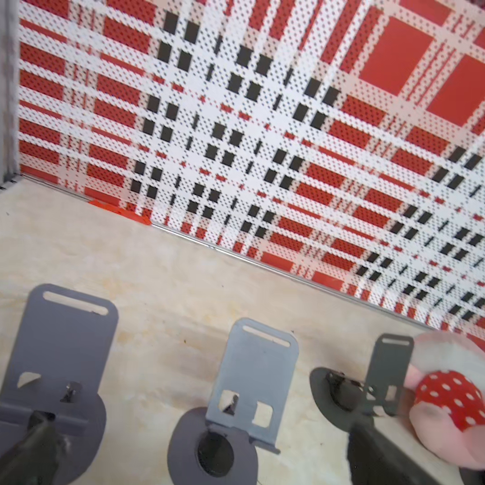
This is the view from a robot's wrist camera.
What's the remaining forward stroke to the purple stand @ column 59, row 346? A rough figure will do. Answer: 10 cm
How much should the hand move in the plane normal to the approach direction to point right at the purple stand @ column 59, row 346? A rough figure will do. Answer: 9 cm left, then 5 cm down
